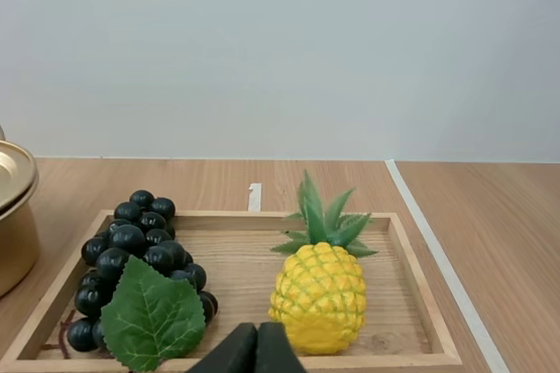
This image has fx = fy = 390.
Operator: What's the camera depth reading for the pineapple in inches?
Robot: 8.6
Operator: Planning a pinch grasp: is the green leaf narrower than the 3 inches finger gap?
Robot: yes
